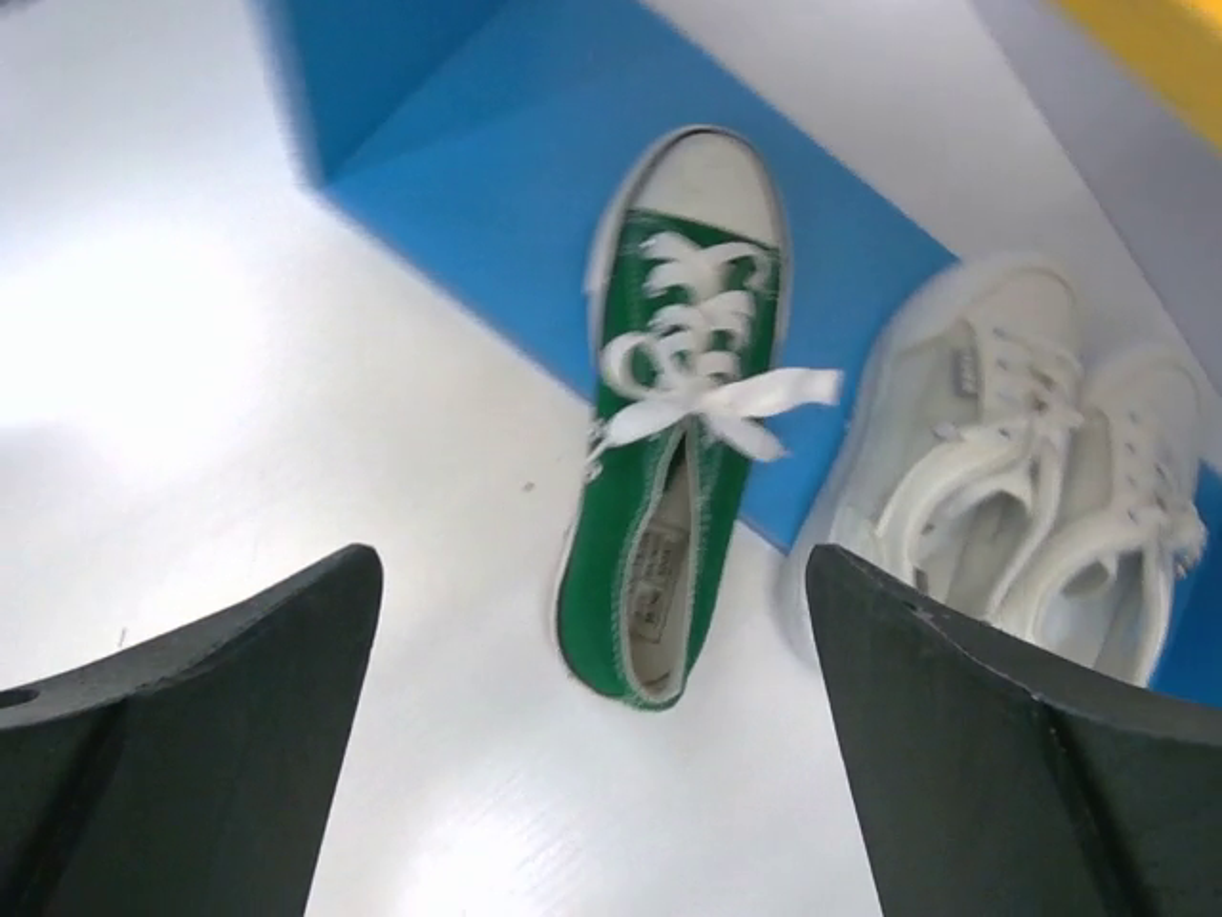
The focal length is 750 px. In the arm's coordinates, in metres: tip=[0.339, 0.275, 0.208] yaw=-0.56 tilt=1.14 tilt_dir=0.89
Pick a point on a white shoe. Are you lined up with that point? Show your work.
White shoe: pixel (940, 491)
Spot straight below the gripper: (483, 613)
Error right in the image ~ 0.171 m
Error up in the image ~ 0.047 m
Image right, in the arm's axes = (cos(yaw), sin(yaw)) = (cos(-0.56), sin(-0.56)) = (0.847, -0.531)
Image up, in the arm's axes = (-sin(yaw), cos(yaw)) = (0.531, 0.847)
Move = error right * image right + error up * image up = 0.171 * (0.847, -0.531) + 0.047 * (0.531, 0.847) = (0.170, -0.051) m
New position = tip + move = (0.339, 0.275) + (0.170, -0.051) = (0.509, 0.224) m
Length of the move = sqrt(0.170**2 + (-0.051)**2) = 0.177 m
Lined up (within 0.02 m)? 0.177 >= 0.02, so no
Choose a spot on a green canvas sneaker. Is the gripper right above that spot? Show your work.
Green canvas sneaker: pixel (690, 262)
Spot straight below the gripper: (483, 613)
Error right in the image ~ 0.072 m
Error up in the image ~ 0.143 m
Image right, in the arm's axes = (cos(yaw), sin(yaw)) = (cos(-0.56), sin(-0.56)) = (0.847, -0.531)
Image up, in the arm's axes = (-sin(yaw), cos(yaw)) = (0.531, 0.847)
Move = error right * image right + error up * image up = 0.072 * (0.847, -0.531) + 0.143 * (0.531, 0.847) = (0.137, 0.083) m
New position = tip + move = (0.339, 0.275) + (0.137, 0.083) = (0.476, 0.358) m
Length of the move = sqrt(0.137**2 + 0.083**2) = 0.160 m
Lined up (within 0.02 m)? 0.160 >= 0.02, so no
